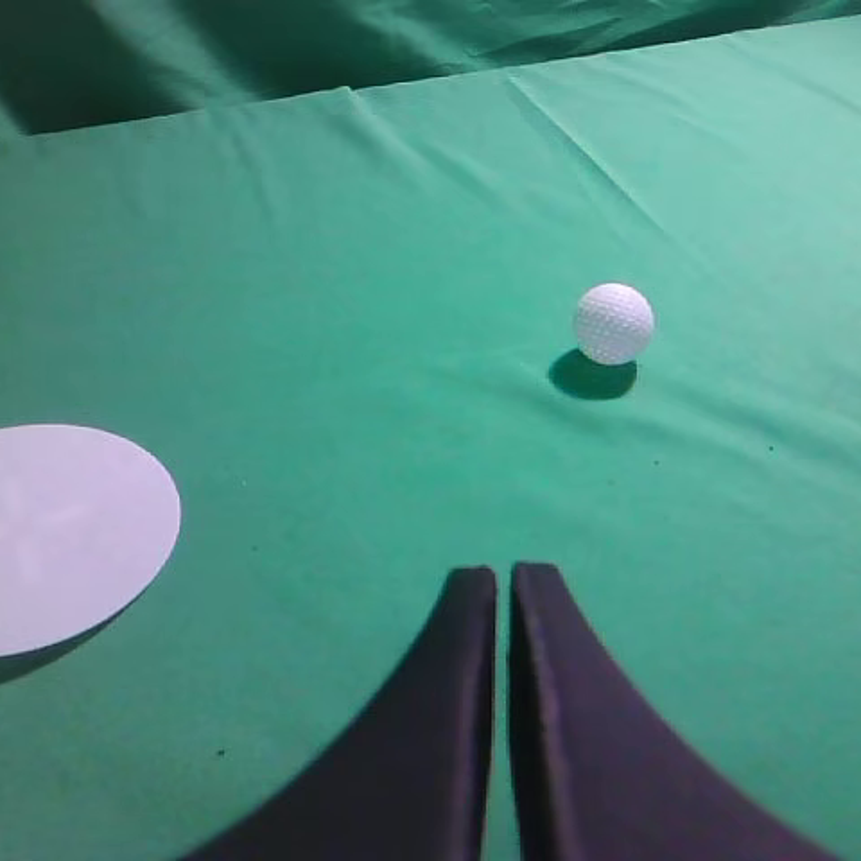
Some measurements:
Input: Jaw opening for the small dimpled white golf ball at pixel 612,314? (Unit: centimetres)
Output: Approx. 3.8 centimetres
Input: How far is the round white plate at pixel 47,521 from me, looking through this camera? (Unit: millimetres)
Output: Approx. 359 millimetres
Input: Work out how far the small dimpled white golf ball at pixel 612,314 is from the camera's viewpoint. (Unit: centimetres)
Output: Approx. 41.8 centimetres
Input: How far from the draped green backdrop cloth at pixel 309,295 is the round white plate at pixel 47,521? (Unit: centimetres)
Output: Approx. 18.9 centimetres
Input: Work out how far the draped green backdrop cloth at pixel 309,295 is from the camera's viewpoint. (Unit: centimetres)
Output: Approx. 49.4 centimetres
